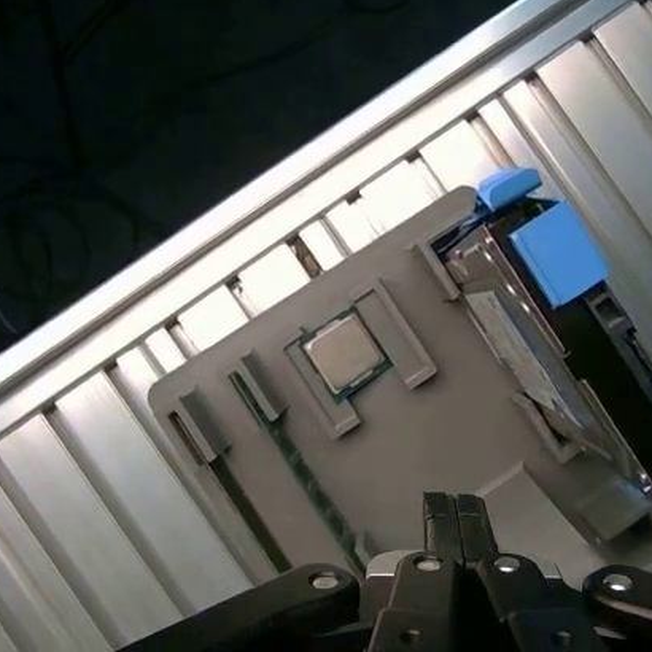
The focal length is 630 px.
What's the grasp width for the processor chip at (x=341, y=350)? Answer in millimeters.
roughly 32 mm
